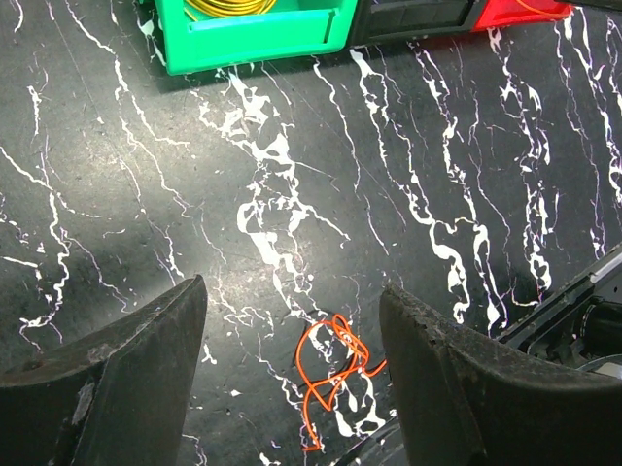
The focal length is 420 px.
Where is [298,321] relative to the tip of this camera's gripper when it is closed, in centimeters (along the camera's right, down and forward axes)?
(-0.1, 4.7, 16.3)

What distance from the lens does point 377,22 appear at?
0.938 feet

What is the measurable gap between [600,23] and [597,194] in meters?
0.18

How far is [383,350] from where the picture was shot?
13.64 inches

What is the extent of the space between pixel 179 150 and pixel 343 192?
0.12 m

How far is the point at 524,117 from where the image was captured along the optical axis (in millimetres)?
411

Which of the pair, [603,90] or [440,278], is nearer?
[440,278]

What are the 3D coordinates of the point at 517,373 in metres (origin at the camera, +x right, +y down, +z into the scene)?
(0.033, 0.022, 0.067)

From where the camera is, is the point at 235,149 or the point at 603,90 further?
the point at 603,90

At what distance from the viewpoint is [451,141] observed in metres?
0.37

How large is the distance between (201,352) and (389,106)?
0.24 m

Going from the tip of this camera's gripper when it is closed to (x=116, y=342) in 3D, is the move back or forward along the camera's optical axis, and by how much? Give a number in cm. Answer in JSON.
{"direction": "back", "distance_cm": 6.4}

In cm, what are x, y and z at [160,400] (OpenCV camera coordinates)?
(-3.6, 4.0, 9.9)

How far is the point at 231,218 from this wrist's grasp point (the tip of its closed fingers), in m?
0.15

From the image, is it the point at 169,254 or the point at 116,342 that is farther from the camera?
the point at 169,254

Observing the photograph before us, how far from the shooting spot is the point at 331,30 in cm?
27.2

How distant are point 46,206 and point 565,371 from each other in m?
0.26

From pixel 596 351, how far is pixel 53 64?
53.4 centimetres

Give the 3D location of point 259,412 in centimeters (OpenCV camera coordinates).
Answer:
(-3.8, 13.0, 30.0)

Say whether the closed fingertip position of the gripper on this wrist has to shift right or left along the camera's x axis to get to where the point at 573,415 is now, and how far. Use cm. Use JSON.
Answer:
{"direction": "right", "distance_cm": 3.8}

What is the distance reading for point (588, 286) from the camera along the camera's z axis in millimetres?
465

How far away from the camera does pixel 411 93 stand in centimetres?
35.1

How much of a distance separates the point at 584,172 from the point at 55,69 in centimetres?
49.1

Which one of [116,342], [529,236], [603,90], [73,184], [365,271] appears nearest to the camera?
[116,342]

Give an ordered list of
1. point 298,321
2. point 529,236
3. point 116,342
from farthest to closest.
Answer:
point 529,236, point 298,321, point 116,342

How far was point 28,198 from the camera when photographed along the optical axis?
0.767ft

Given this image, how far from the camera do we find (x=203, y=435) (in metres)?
0.28
